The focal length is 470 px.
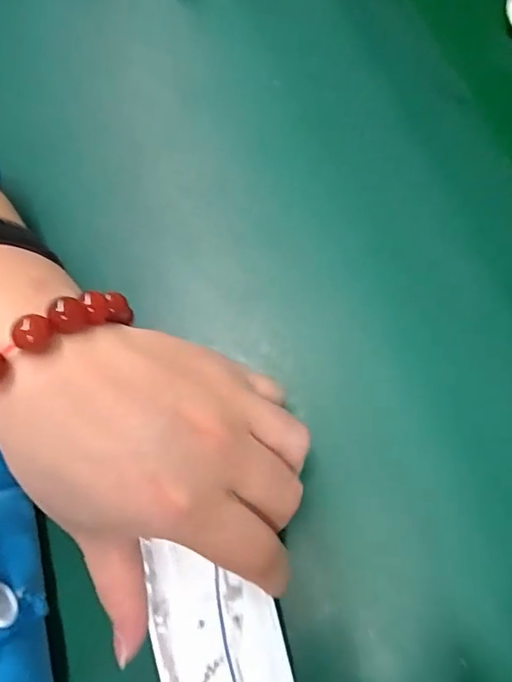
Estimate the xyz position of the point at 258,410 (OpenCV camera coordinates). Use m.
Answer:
(0.001, 0.030, 0.204)

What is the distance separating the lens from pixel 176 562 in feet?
0.729

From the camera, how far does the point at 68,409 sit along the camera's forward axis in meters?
0.177

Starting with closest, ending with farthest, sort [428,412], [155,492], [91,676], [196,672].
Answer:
1. [155,492]
2. [196,672]
3. [91,676]
4. [428,412]

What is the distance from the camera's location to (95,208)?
538 millimetres

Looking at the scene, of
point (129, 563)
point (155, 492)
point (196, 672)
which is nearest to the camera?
point (155, 492)

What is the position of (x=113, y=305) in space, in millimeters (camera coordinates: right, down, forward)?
(-61, -16, 209)

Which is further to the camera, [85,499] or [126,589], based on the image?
[126,589]

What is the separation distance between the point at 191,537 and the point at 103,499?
0.113 feet

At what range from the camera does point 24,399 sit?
0.180 metres

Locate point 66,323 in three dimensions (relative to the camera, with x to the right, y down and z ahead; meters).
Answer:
(-0.072, -0.007, 0.185)

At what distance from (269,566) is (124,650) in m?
0.071

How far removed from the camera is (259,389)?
0.215m

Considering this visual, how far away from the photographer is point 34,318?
17.8 cm

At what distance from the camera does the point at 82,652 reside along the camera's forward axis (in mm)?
247

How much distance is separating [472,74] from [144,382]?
1.195 feet

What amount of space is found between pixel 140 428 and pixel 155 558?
0.077 m

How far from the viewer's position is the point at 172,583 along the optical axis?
0.725 feet

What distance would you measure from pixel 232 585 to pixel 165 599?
0.030 m

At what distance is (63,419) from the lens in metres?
0.176

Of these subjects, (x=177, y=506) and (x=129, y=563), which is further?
(x=129, y=563)

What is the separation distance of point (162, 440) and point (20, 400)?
0.054 m

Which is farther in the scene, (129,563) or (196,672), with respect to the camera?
(196,672)
